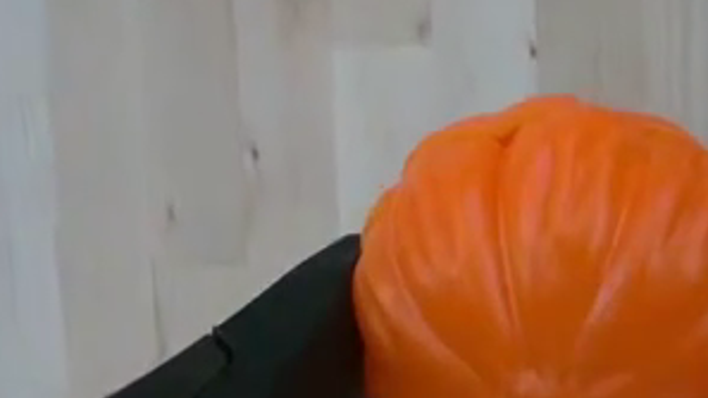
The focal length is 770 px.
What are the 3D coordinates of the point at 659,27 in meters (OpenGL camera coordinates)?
(0.130, 0.073, -0.310)

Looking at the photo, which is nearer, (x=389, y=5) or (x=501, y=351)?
(x=501, y=351)

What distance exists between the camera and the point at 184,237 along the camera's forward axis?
0.384 m

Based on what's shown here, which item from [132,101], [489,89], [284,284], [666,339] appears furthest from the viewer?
[132,101]

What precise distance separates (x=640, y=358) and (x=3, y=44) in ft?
1.291

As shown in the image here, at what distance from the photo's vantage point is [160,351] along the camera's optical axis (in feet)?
1.289

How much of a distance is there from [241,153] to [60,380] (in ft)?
0.472

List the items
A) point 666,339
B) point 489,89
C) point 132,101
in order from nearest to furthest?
point 666,339 → point 489,89 → point 132,101

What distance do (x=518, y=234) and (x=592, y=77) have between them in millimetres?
266

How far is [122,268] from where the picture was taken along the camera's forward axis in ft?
1.295

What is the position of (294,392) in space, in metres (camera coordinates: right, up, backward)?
(-0.005, -0.017, -0.070)

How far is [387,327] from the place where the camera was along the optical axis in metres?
0.082

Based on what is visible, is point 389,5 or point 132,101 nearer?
point 389,5

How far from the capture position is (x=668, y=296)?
0.070 m

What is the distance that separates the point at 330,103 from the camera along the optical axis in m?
0.357

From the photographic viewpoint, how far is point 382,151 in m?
0.352

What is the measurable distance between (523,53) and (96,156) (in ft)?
0.681

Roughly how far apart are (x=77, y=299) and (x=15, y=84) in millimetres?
107

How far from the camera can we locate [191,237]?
0.383 meters

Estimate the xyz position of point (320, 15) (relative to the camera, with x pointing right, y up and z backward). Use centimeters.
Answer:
(-1.4, 8.3, -35.4)

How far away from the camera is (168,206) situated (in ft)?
1.263

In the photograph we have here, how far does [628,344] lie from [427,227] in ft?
0.077

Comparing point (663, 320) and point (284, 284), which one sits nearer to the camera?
point (663, 320)
